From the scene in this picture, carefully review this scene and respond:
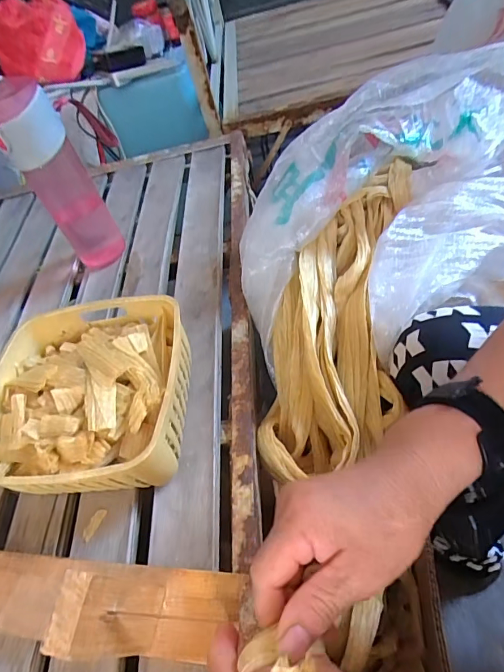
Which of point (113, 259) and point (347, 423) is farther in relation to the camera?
point (113, 259)

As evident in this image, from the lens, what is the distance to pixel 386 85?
0.484 m

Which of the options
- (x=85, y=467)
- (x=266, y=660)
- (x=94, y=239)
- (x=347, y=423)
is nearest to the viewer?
(x=266, y=660)

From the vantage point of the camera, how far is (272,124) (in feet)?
3.121

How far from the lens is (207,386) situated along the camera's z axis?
0.447 m

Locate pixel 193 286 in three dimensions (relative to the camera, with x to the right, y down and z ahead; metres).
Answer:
(-0.072, -0.058, 0.552)

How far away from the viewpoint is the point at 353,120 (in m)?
0.510

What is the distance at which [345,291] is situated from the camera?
453 millimetres

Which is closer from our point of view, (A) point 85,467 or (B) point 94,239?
(A) point 85,467

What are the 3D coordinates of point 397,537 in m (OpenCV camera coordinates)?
(0.074, 0.103, 0.210)

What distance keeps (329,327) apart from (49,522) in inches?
12.65

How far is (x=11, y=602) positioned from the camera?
0.333 meters

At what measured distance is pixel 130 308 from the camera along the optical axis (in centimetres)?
44.3

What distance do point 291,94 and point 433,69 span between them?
557 millimetres

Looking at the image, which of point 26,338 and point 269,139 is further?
point 269,139

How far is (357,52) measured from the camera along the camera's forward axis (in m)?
1.118

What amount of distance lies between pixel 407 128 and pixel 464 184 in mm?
81

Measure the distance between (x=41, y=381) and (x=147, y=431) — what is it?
11.2 centimetres

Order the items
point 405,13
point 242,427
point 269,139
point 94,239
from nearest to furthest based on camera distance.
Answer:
point 242,427 → point 94,239 → point 269,139 → point 405,13

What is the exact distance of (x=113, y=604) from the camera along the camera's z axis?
0.828 feet

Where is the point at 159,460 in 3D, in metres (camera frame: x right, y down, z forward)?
(-0.078, 0.106, 0.361)

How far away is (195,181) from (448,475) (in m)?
0.622

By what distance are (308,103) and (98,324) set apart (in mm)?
737
